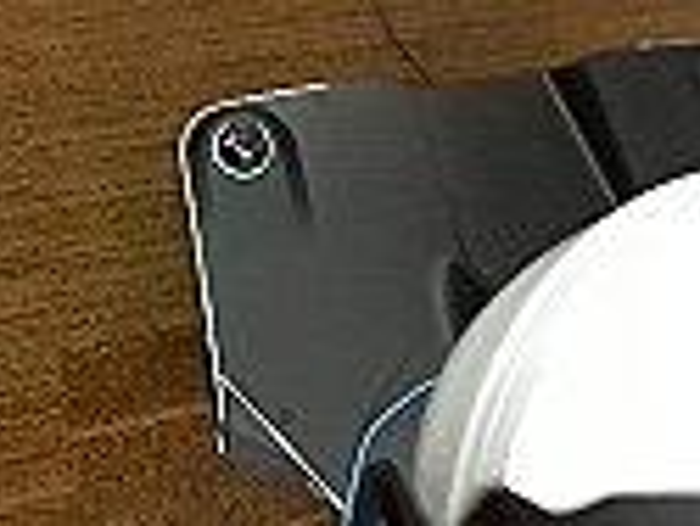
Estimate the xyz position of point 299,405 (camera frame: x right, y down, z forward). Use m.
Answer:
(-0.040, 0.112, 0.397)

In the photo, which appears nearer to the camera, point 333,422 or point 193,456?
point 333,422

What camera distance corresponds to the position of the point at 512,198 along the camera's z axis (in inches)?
20.30

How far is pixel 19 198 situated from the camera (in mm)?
644

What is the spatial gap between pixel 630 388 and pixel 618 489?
2.7 centimetres

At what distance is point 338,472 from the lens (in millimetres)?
386

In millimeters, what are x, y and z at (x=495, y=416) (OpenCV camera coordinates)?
(34, 36, 120)

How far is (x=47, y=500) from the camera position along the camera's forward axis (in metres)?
0.646

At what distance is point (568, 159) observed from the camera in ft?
1.773

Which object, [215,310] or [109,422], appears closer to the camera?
[215,310]

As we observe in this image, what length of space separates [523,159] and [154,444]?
58.9cm

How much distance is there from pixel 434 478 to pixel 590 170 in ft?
1.623

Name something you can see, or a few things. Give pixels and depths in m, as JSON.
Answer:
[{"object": "white bowl", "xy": [646, 366], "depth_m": 0.142}]

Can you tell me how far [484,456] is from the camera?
4.68 inches

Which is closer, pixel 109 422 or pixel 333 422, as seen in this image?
pixel 333 422

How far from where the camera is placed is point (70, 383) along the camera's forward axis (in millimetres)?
632

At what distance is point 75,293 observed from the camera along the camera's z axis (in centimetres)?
66.1

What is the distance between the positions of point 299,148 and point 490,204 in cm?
19.7
